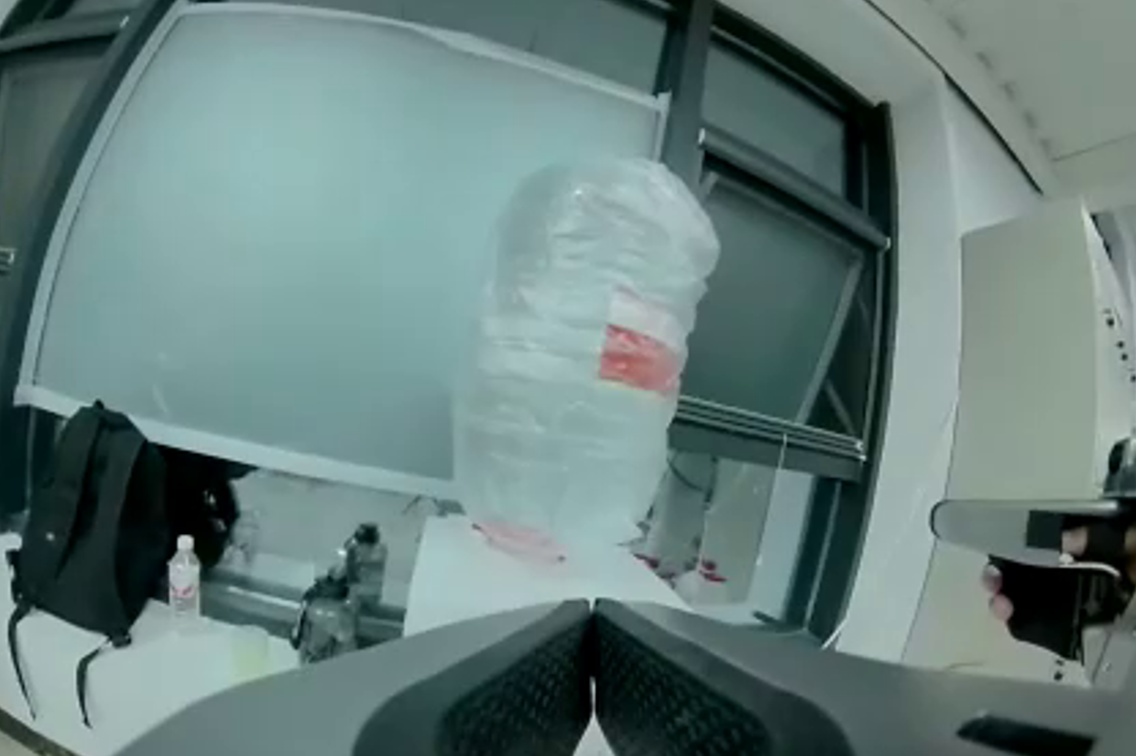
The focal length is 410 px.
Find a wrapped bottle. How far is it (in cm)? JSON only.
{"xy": [583, 361], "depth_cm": 39.7}
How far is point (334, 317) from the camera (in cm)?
86.1
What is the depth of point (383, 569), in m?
0.969
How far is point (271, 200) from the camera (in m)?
0.803
